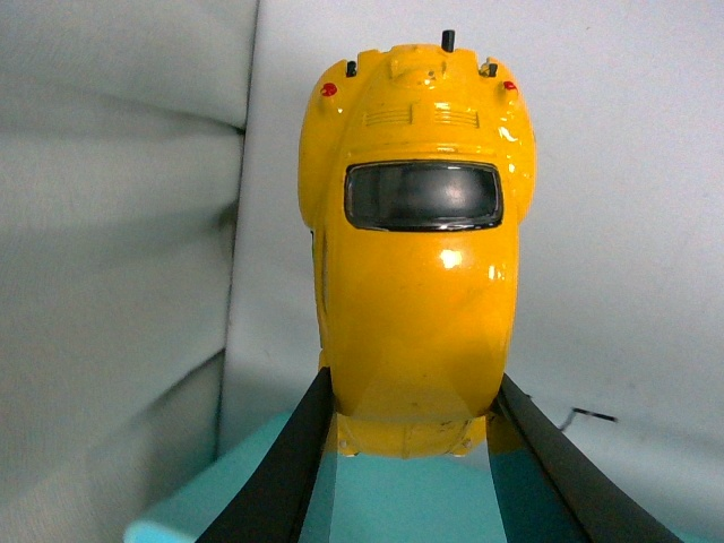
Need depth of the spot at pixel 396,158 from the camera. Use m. About 0.077m.
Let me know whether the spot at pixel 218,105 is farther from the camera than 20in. No.
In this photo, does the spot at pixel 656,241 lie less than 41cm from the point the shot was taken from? Yes.
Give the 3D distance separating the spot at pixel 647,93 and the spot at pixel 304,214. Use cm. About 16.7cm.
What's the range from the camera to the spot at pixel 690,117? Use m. About 0.178m.
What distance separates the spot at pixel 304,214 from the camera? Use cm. About 8.9cm.
